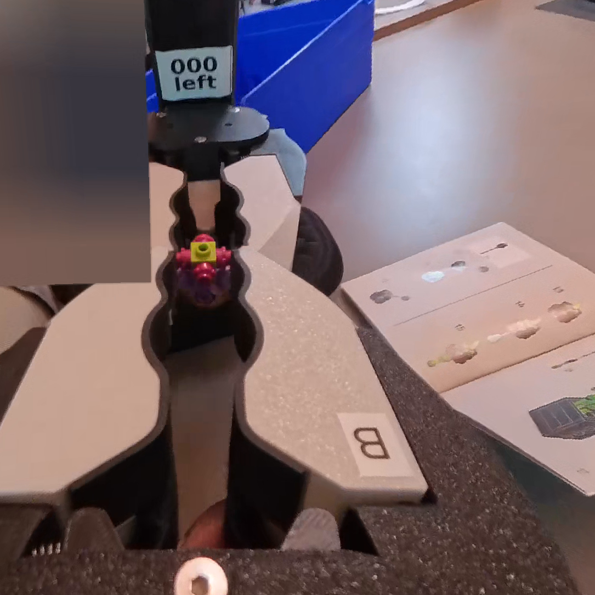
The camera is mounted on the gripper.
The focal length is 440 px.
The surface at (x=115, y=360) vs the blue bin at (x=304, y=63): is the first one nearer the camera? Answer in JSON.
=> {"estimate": true}
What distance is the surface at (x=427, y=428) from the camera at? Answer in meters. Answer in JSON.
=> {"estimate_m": 0.080}
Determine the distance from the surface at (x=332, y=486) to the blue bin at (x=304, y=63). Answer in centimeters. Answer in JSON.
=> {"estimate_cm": 43.2}
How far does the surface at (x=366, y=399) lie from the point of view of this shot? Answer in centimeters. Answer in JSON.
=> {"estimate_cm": 8.3}
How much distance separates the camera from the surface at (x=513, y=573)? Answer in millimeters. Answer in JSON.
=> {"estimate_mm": 63}
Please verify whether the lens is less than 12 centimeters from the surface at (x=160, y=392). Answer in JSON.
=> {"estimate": true}
